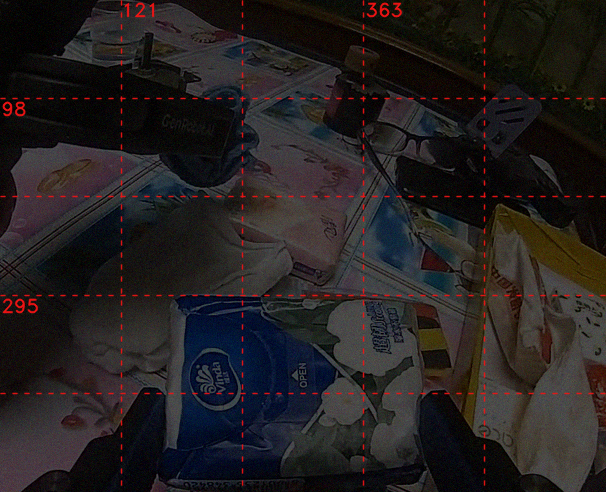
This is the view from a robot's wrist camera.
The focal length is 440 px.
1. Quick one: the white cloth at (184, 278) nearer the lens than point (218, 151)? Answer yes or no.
no
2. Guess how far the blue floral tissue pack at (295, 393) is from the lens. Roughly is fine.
110 millimeters
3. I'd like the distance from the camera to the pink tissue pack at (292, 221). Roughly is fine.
268 millimeters
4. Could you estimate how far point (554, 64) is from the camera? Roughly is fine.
1165 millimeters
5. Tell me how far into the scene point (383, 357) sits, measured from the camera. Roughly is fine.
118 millimeters
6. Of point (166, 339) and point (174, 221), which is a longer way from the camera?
point (174, 221)
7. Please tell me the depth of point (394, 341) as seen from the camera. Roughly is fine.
122 millimeters
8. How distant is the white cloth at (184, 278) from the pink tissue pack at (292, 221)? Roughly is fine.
82 millimeters
